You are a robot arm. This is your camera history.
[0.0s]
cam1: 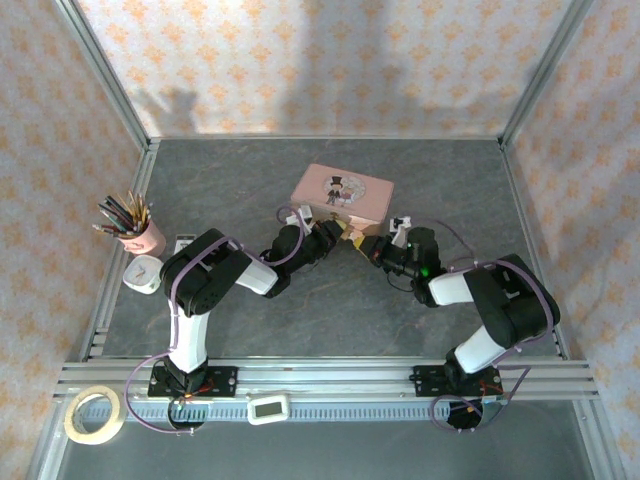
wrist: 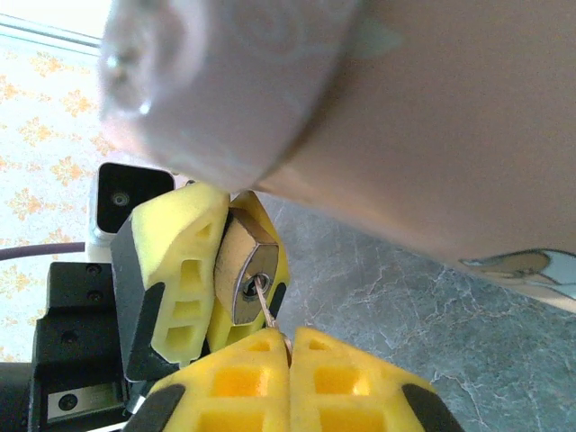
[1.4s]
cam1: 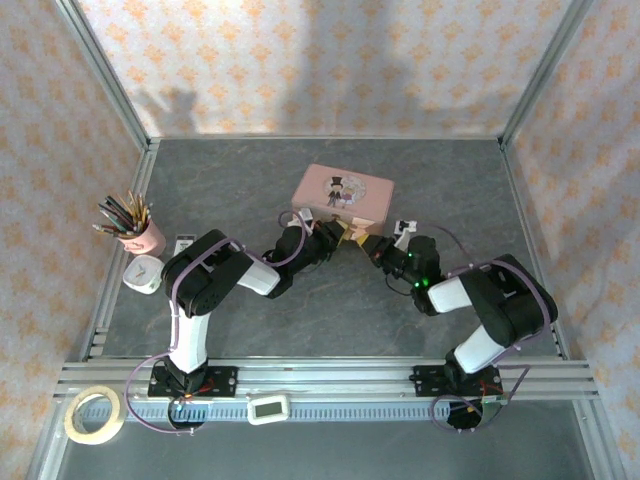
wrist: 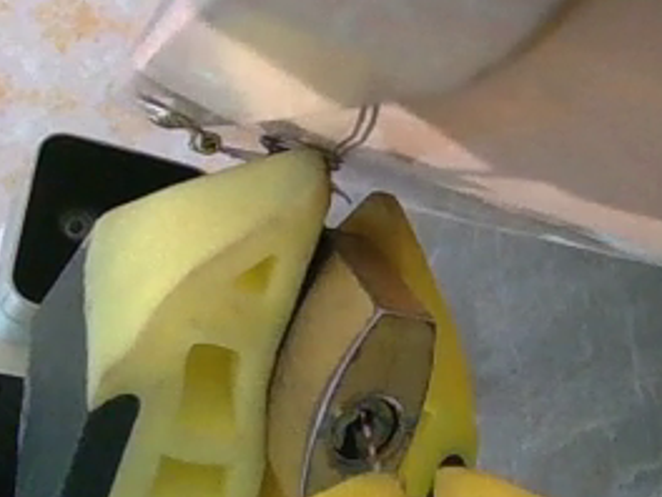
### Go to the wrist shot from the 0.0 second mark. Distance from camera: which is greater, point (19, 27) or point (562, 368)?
point (19, 27)

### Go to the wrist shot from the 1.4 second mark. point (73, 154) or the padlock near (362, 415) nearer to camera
the padlock near (362, 415)

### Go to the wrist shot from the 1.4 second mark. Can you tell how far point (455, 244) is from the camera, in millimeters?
around 344 mm

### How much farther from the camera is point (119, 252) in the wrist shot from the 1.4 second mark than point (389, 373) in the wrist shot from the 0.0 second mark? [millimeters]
67 mm

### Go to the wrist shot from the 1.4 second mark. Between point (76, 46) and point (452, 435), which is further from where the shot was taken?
point (76, 46)

